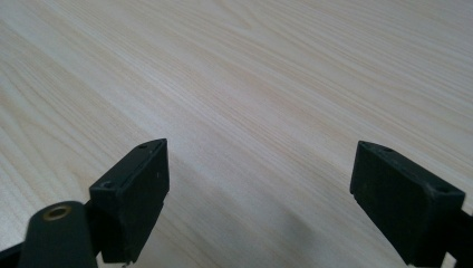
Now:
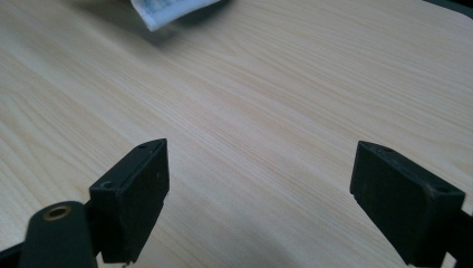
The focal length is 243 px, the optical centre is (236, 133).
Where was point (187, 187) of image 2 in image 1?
[198, 175]
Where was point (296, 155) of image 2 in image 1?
[319, 143]
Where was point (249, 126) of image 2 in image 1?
[267, 109]
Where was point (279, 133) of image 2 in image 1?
[300, 117]
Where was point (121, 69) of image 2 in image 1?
[123, 40]
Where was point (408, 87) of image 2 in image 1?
[442, 71]
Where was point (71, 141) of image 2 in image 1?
[68, 119]
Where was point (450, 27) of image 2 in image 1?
out of view
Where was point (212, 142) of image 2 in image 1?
[226, 125]
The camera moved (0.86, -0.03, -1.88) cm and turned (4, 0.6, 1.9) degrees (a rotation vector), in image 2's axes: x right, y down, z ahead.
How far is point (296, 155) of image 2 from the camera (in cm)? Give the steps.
In image 1: (319, 143)
Lens distortion: small
With the camera's turn undone = (319, 143) rotated by (-4, -0.6, -1.9) degrees = (317, 157)
Parallax in x = 317 - 296 = 21 px
Pixels from centre = 317 - 236 = 81 px
Depth = (focal length * move right - pixels from centre * move ahead) / parallax = (243 * 0.86 - 81 * (-1.88)) / 21 = (208.98 - (-152.28)) / 21 = 361.26 / 21 = 17.2 cm
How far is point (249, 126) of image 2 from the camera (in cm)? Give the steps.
In image 1: (267, 109)
Lens distortion: small
With the camera's turn undone = (267, 109) rotated by (-4, -0.6, -1.9) degrees = (264, 125)
Parallax in x = 264 - 249 = 15 px
Pixels from centre = 264 - 236 = 28 px
Depth = (focal length * move right - pixels from centre * move ahead) / parallax = (243 * 0.86 - 28 * (-1.88)) / 15 = (208.98 - (-52.64)) / 15 = 261.62 / 15 = 17.4 cm
